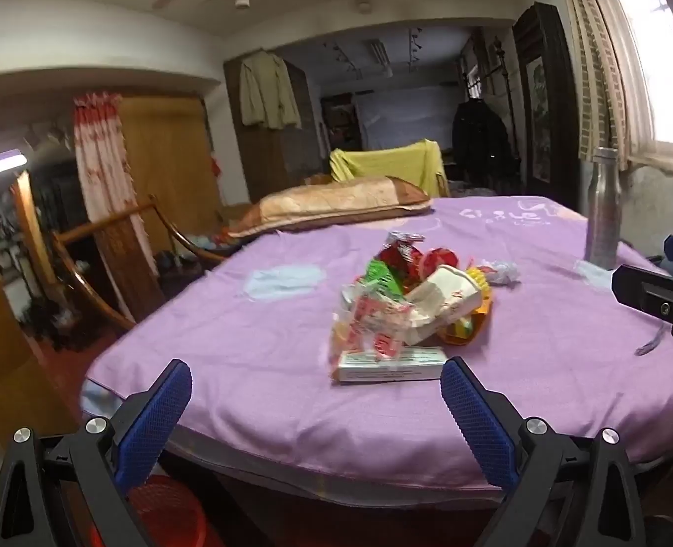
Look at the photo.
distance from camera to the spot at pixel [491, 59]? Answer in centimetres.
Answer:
247.8
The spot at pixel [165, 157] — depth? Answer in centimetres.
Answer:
200.5
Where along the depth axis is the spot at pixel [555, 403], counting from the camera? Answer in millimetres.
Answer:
195
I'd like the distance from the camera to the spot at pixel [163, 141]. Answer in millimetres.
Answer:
1963
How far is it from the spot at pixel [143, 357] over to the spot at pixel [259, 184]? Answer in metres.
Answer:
2.558
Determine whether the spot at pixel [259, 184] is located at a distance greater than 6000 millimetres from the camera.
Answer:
No
